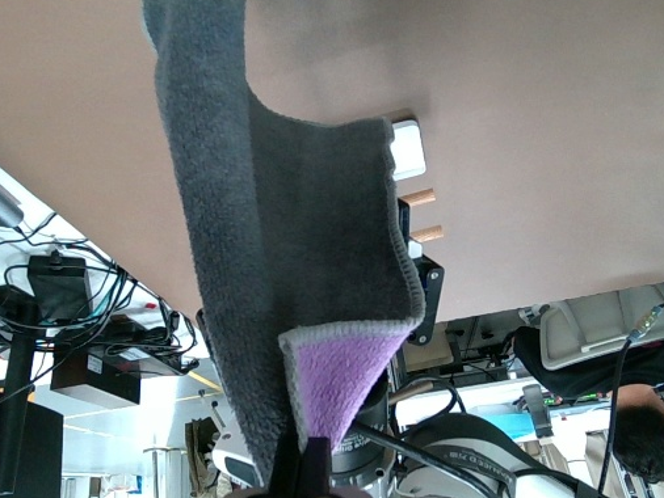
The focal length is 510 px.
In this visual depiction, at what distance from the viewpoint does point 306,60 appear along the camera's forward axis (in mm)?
522

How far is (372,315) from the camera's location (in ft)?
0.596

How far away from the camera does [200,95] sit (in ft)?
0.568

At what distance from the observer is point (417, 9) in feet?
1.591

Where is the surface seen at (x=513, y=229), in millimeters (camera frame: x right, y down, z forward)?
(306, -32, 852)

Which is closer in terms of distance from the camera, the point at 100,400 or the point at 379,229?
the point at 379,229

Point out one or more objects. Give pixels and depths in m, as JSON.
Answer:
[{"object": "towel", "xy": [270, 260], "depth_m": 0.188}]

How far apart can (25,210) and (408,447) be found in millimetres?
617

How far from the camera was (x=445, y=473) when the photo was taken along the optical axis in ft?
1.283

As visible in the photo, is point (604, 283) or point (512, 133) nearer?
point (512, 133)

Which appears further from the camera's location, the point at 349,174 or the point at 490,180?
the point at 490,180

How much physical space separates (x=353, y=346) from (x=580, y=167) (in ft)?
2.197

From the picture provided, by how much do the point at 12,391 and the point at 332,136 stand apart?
86.4 cm

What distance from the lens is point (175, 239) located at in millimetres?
771

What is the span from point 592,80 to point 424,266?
427mm

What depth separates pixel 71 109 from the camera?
54.1 cm

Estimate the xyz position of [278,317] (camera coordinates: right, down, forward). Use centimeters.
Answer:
(-1.8, 2.3, 17.1)

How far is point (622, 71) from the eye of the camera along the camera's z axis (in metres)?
0.576
